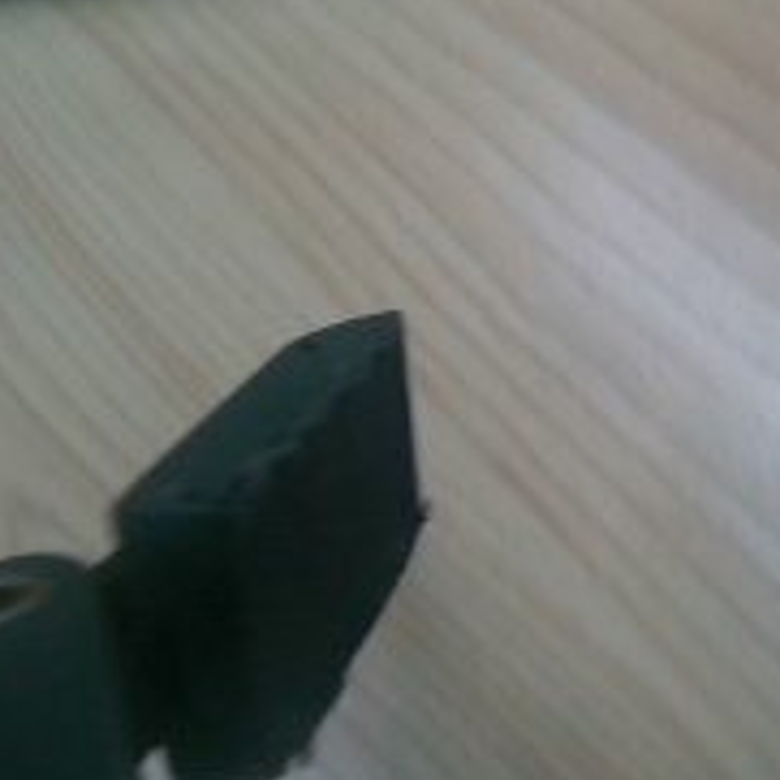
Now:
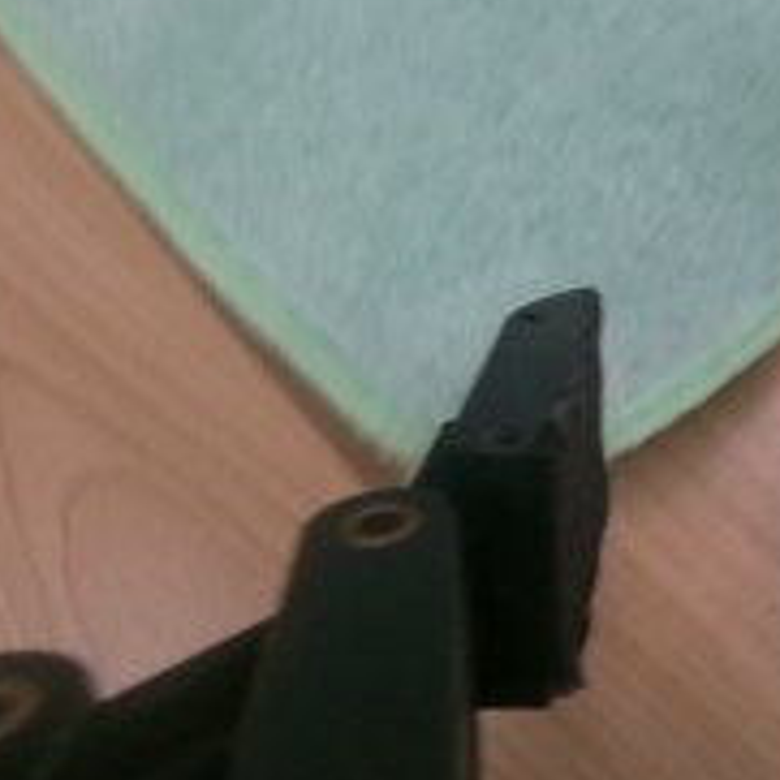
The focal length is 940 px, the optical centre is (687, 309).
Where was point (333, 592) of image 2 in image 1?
on the gripper
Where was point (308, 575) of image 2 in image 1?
on the gripper
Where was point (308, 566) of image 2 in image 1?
on the gripper
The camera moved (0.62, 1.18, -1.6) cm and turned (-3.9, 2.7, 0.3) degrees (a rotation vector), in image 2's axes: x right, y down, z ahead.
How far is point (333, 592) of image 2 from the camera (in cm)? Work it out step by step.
Match in image 1: it moves with the camera, so can't triangulate
Estimated depth ≈ 6.1 cm
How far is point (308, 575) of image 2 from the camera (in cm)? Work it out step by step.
Match in image 1: it moves with the camera, so can't triangulate
Estimated depth ≈ 6.3 cm
